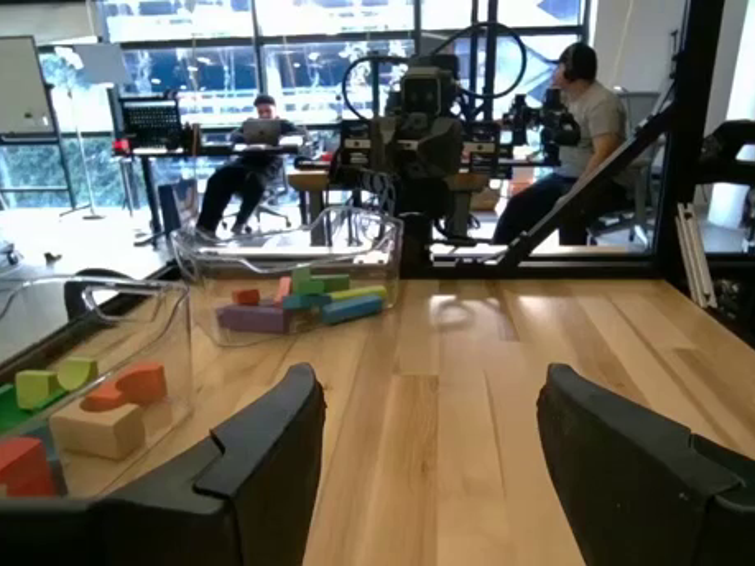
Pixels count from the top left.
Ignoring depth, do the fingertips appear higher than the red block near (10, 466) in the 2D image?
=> Yes.
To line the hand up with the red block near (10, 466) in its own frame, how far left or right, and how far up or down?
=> Left: 22.0 cm, then down: 13.5 cm.
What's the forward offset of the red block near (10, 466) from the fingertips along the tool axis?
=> 15.2 cm.
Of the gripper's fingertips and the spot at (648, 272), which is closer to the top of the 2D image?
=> The spot at (648, 272).
